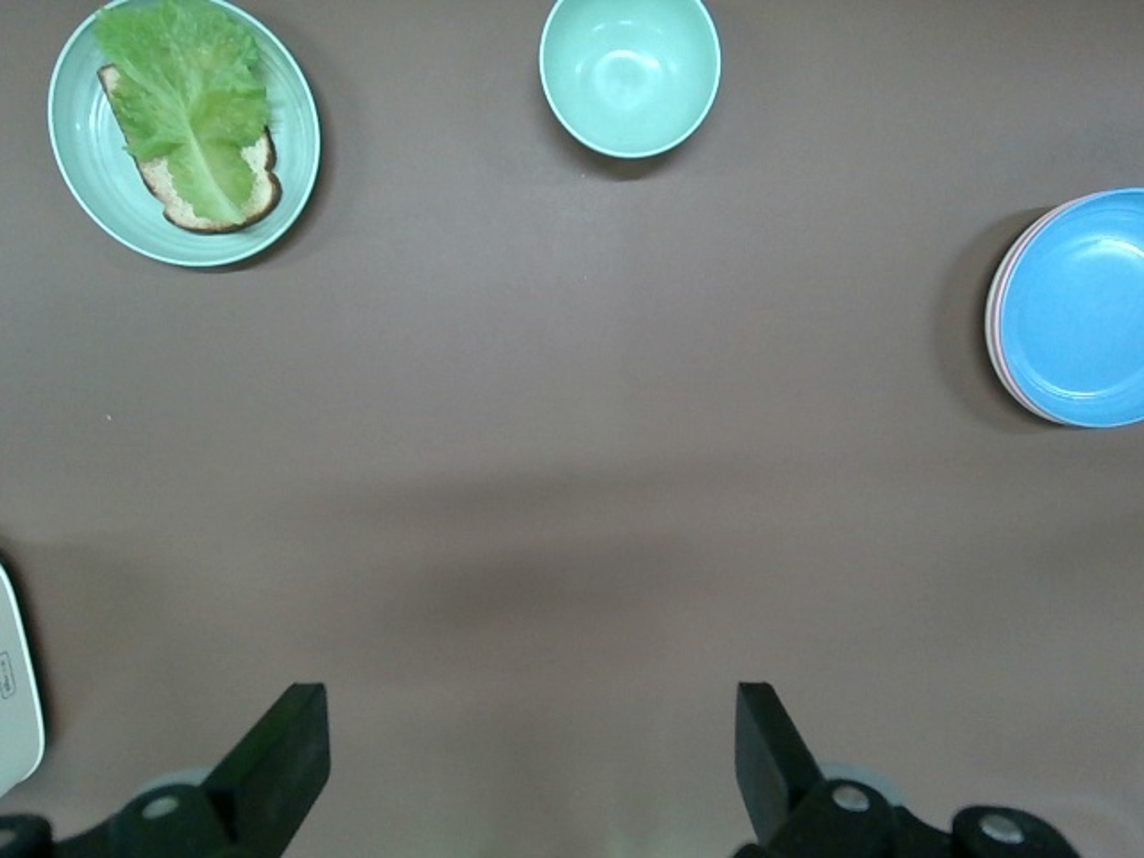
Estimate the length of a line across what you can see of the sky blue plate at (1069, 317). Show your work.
Real span ~ 18.3 cm
Opposite edges: (1070, 206), (1070, 422)
Span in the image = 422 - 206 = 216 px
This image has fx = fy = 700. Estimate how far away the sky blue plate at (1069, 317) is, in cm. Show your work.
Distance = focal length * real span / span in the image = 700 * 18.3 / 216 = 59.3 cm
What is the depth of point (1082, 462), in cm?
63.3
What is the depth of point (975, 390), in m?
0.616
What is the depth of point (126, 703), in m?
0.620
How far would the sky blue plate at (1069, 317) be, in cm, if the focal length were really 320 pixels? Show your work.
Distance = focal length * real span / span in the image = 320 * 18.3 / 216 = 27.1 cm
